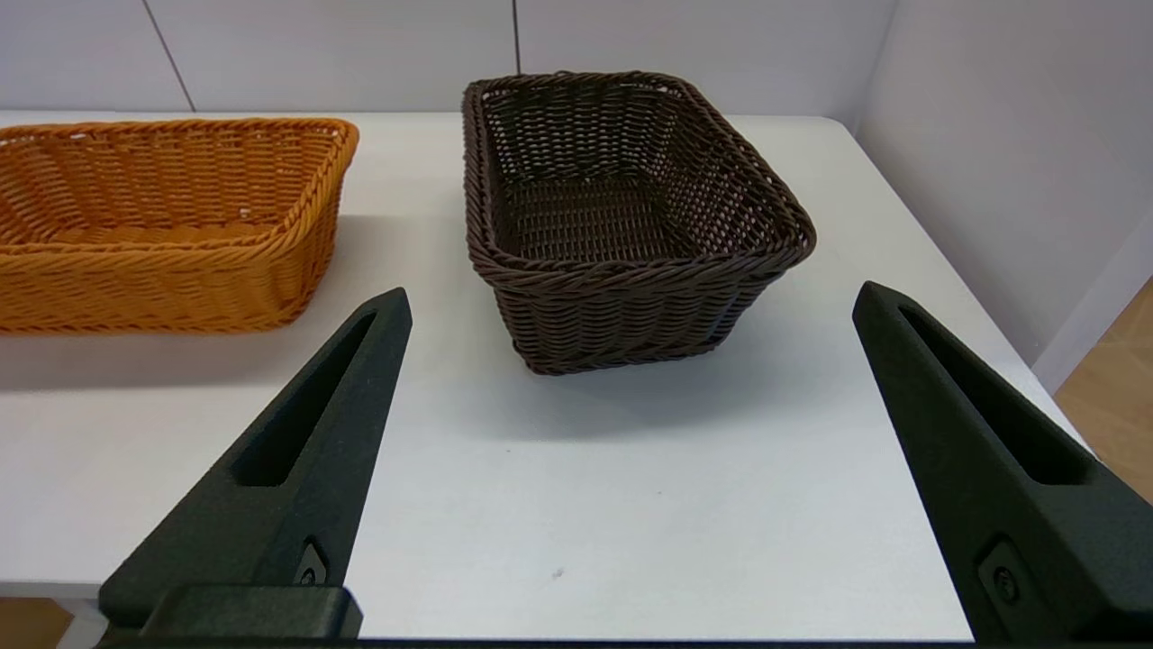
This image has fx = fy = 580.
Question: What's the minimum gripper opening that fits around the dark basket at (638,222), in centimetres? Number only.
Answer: 19.1

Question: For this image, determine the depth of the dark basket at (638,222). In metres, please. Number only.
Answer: 0.487

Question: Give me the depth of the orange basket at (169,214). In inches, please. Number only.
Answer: 19.0

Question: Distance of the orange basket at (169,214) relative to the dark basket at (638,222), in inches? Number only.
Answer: 15.5

